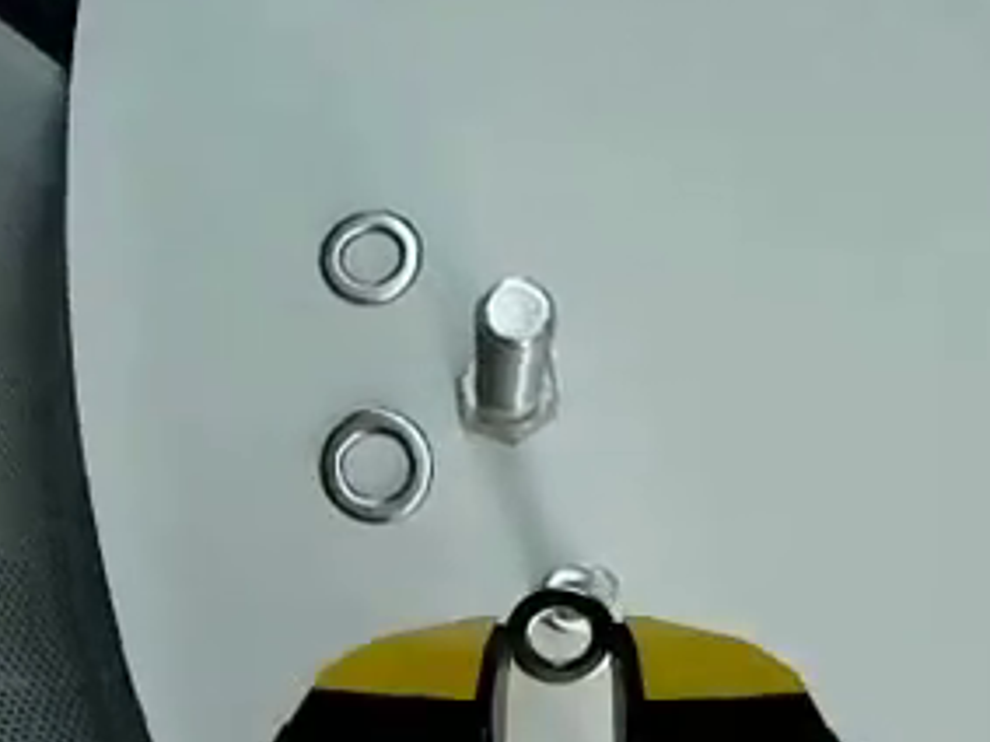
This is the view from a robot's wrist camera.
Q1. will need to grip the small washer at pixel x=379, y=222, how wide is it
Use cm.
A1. 3.5 cm.

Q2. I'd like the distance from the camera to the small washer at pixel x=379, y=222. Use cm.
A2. 26.1 cm.

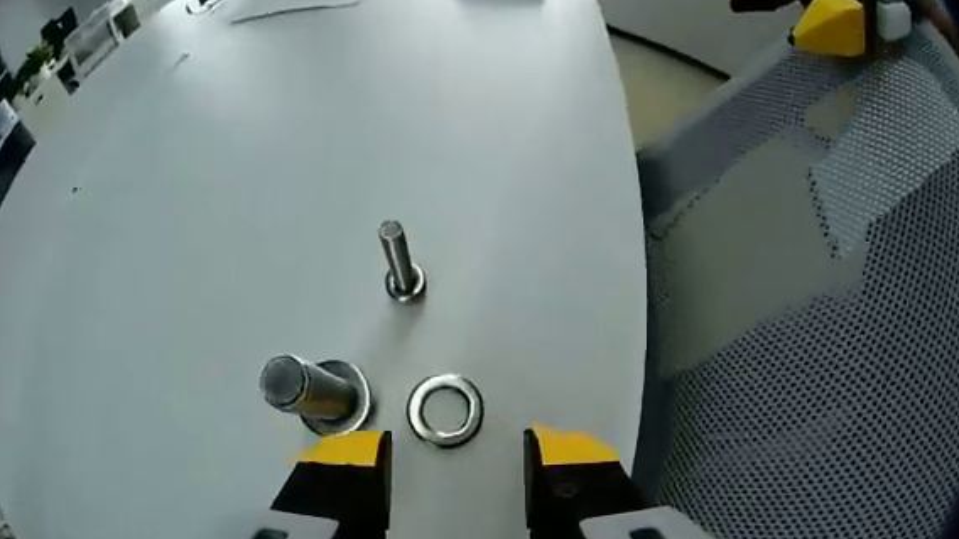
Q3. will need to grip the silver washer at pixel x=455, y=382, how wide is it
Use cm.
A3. 3.5 cm.

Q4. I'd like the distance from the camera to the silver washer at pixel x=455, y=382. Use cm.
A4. 16.6 cm.

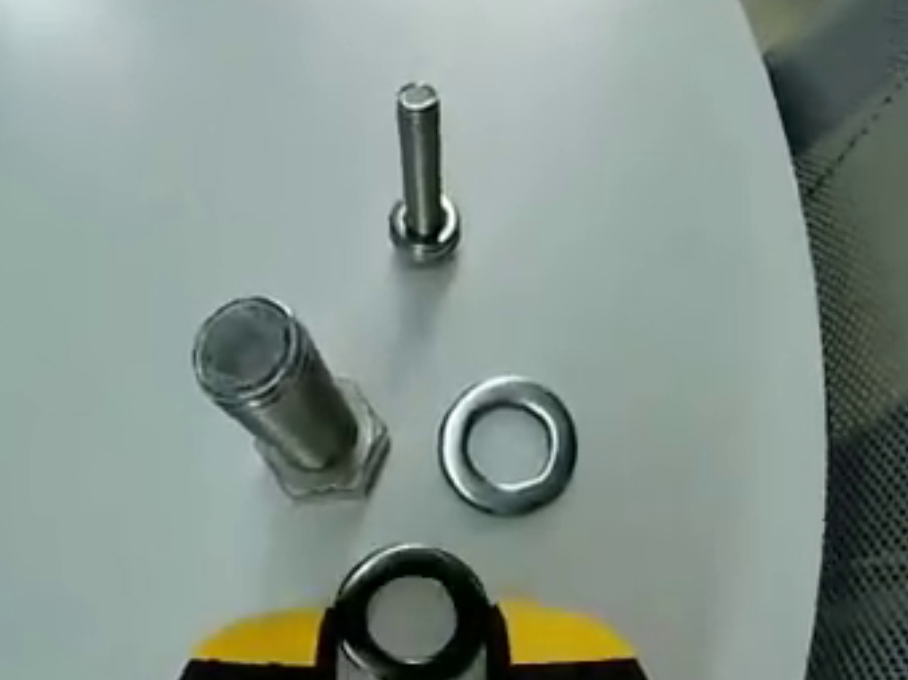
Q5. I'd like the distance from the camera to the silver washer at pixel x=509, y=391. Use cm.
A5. 15.1 cm.

